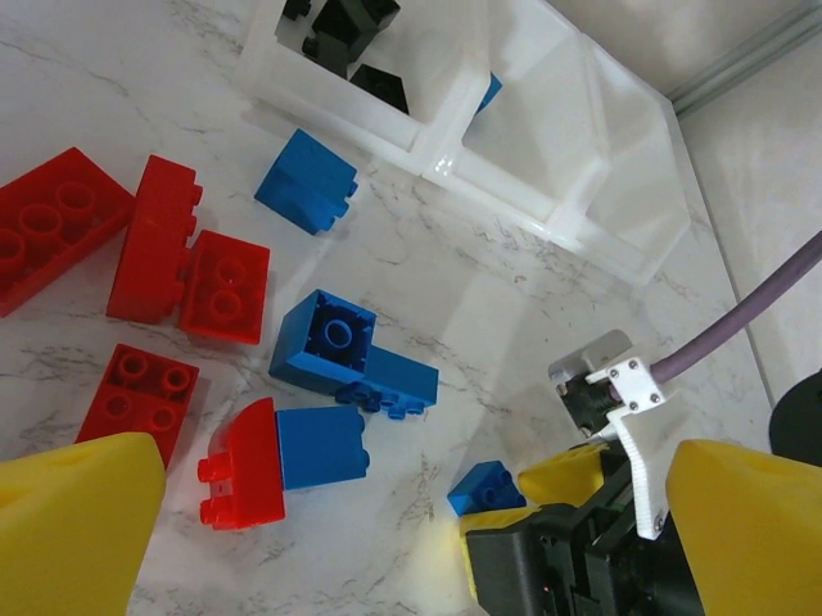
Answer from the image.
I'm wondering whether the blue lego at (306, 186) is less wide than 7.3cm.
yes
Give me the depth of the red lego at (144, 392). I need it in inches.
7in
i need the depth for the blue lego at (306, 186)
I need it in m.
0.25m
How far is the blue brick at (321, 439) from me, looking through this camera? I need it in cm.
21cm
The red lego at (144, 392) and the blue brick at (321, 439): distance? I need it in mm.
71mm
